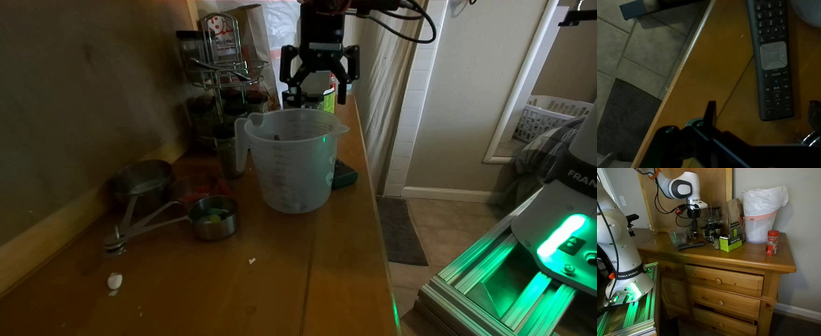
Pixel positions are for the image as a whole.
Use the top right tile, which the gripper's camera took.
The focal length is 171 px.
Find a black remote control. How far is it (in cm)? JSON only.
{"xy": [775, 88], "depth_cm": 23.3}
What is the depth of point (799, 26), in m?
0.240
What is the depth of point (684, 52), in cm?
107.3
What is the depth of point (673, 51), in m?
1.070
